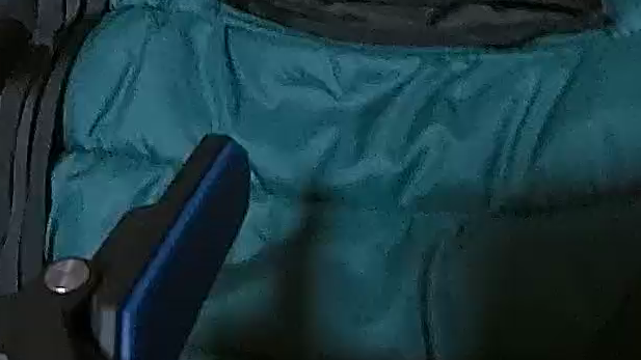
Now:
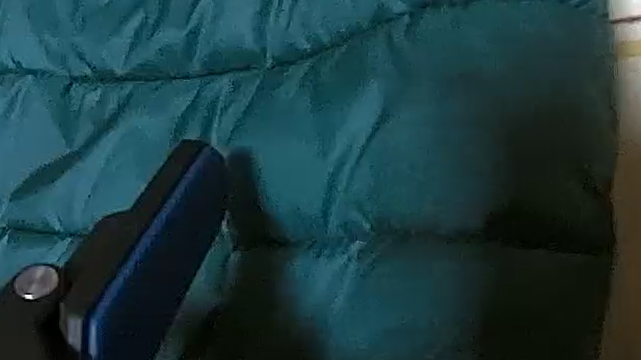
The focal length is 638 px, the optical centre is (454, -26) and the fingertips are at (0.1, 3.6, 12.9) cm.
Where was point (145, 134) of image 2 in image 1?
[343, 263]
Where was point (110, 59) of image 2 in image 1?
[290, 174]
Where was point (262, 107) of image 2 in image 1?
[492, 255]
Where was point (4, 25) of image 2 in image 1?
[132, 100]
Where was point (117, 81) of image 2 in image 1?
[296, 198]
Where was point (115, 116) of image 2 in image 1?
[295, 235]
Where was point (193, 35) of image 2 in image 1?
[409, 171]
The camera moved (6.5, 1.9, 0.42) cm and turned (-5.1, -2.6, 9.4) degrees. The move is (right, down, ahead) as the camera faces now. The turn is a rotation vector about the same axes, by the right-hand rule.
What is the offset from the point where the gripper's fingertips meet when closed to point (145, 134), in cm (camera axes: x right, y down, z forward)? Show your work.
In image 1: (343, 263)
Lens distortion: too large to triangulate
Depth ≈ 13.6 cm
Right of the camera ≈ -7.4 cm
Down from the camera ≈ 3.8 cm
Offset = (right, down, depth) - fingertips = (-7.4, 3.8, 13.6) - (0.1, 3.6, 12.9) = (-7.5, 0.2, 0.7) cm
Between the fingers? no
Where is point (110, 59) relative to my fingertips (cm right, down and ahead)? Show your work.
In image 1: (290, 174)
Lens distortion: too large to triangulate
Depth ≈ 15.0 cm
Right of the camera ≈ -9.1 cm
Down from the camera ≈ 2.3 cm
Offset = (right, down, depth) - fingertips = (-9.1, 2.3, 15.0) - (0.1, 3.6, 12.9) = (-9.2, -1.3, 2.1) cm
Between the fingers? no
